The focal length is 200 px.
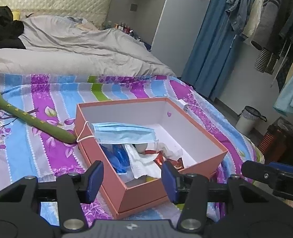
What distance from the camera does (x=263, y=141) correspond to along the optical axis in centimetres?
163.9

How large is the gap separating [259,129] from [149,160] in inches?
84.15

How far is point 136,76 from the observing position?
1.015 meters

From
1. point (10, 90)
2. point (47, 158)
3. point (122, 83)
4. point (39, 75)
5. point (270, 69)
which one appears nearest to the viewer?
point (47, 158)

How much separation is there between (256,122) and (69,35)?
2.105 m

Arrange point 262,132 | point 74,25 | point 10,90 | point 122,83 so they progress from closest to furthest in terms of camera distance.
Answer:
point 10,90, point 122,83, point 74,25, point 262,132

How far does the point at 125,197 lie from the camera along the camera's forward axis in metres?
0.355

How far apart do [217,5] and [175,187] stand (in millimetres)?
2679

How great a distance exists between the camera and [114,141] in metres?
0.472

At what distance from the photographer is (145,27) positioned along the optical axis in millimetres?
2140

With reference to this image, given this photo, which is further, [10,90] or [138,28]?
[138,28]

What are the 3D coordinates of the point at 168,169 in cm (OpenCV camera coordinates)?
(1.5, 3.3, 12.9)

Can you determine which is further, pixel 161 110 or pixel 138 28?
pixel 138 28

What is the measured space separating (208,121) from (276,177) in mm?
749

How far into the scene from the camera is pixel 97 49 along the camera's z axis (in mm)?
1078

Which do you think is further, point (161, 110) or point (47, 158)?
point (161, 110)

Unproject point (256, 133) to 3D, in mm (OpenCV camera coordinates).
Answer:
(1344, 180, 2157)

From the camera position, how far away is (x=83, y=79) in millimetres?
828

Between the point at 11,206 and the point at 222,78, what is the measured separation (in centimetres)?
259.5

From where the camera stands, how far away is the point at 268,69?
5.372 ft

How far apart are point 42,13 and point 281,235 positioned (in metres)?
2.107

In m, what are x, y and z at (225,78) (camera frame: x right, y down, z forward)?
(1.046, -0.524, 2.431)

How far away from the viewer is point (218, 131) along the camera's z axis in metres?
0.835
